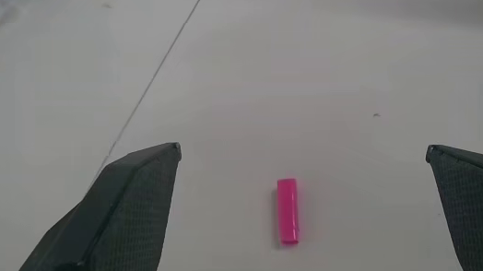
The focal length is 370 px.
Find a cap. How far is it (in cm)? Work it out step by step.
Location: (288, 210)
Edge pixels: (285, 179), (288, 245)
Span in the image = √((288 − 285)² + (245 − 179)²) = 66 px
True span ≈ 3.3 cm
Distance = focal length × true span / span in the image = 370 × 3.3 / 66 = 18.5 cm
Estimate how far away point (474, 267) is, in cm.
8.0
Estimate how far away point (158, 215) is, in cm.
8.5
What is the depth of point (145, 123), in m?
0.24
